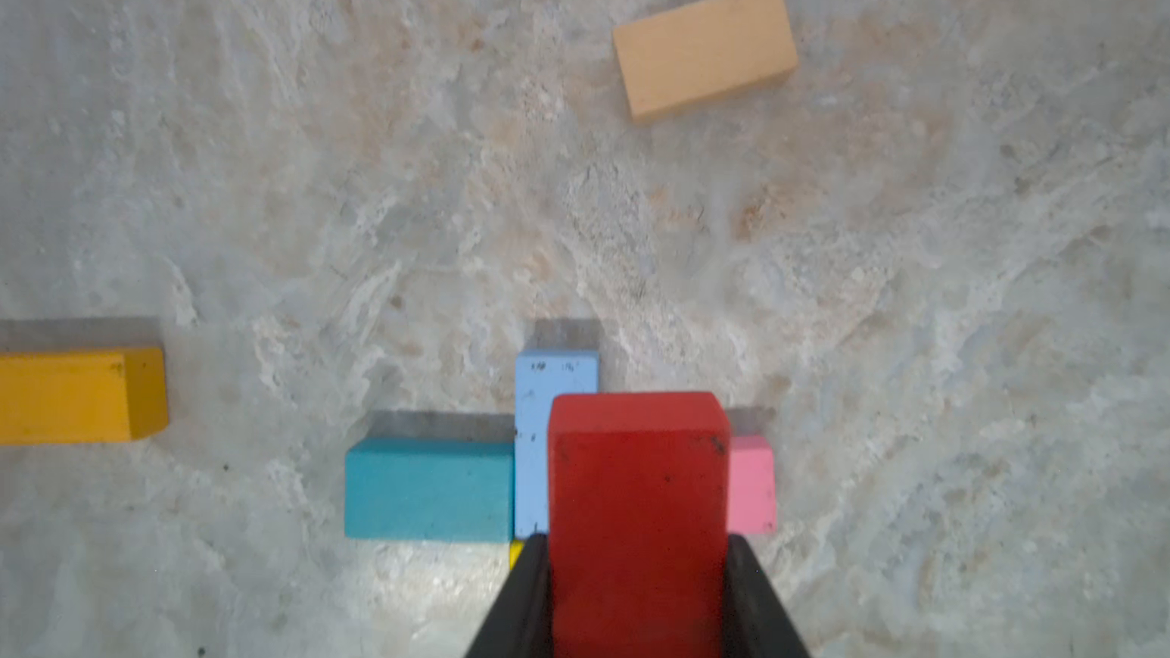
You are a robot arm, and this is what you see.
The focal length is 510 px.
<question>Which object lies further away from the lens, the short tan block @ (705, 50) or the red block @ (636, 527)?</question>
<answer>the short tan block</answer>
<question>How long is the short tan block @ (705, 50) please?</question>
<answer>2.4 in</answer>
